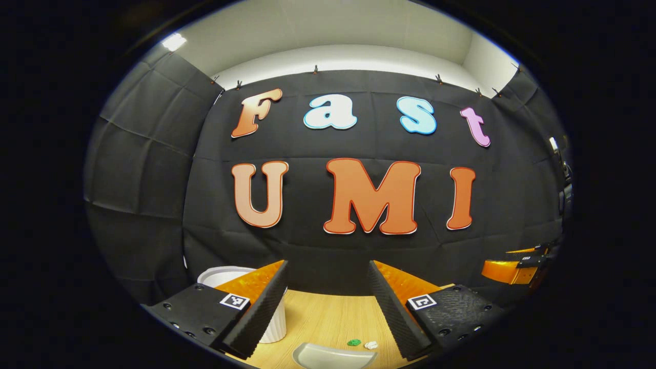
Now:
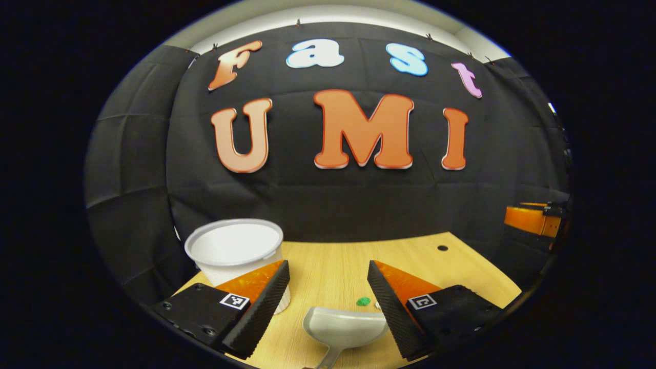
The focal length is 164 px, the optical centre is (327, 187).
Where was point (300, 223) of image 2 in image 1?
[305, 277]
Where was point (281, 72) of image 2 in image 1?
[298, 131]
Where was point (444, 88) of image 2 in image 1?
[451, 143]
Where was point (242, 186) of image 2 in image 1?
[255, 238]
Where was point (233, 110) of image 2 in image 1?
[253, 167]
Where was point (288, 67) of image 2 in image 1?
[305, 126]
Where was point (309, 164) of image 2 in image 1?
[319, 229]
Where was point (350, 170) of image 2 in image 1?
[356, 236]
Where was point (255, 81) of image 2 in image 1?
[274, 138]
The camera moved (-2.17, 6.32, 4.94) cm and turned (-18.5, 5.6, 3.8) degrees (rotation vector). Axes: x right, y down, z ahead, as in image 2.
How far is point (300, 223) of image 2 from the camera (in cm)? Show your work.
In image 1: (305, 277)
Lens distortion: too large to triangulate
Estimated depth ~ 57.9 cm
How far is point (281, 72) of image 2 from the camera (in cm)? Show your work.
In image 1: (298, 131)
Lens distortion: too large to triangulate
Estimated depth ~ 42.5 cm
